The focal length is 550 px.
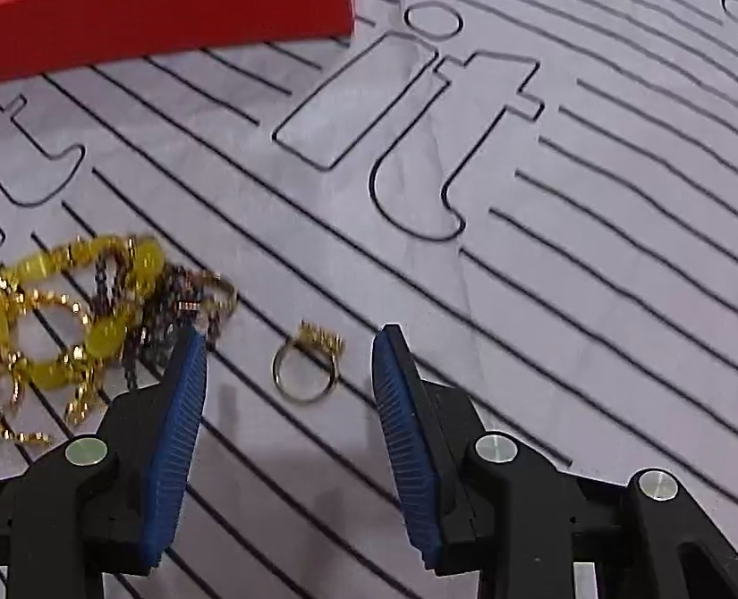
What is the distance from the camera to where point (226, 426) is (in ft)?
0.532

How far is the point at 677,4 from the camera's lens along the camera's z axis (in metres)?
0.220

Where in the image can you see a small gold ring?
(306, 365)

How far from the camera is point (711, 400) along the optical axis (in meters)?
0.152

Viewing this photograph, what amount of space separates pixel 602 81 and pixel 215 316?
0.579ft

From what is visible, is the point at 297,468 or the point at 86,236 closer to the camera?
the point at 297,468

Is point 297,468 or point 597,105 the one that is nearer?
point 297,468

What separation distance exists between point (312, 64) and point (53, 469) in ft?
0.634

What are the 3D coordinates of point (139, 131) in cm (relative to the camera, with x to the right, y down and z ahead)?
(-9.4, -6.8, 20.8)

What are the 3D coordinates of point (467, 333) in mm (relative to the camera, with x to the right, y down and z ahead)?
(30, 11, 169)

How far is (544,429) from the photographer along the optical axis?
155mm

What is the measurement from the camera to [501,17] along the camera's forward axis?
0.221 metres

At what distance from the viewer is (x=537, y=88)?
20.3 cm

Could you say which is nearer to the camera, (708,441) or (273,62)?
(708,441)

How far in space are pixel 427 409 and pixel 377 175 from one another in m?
0.111

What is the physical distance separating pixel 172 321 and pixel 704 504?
178 mm

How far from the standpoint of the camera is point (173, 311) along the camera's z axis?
0.169 m

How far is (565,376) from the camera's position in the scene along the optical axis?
0.161m
